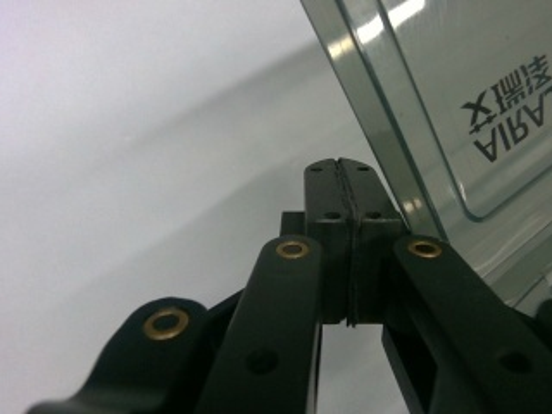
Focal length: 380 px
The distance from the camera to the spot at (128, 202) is 0.122 m.
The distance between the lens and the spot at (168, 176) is 0.125 m.
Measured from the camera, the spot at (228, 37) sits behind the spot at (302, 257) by 0.064 m.
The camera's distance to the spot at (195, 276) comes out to 0.117 m.
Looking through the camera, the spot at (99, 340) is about 0.113 m away.
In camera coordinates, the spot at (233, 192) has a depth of 0.124 m.
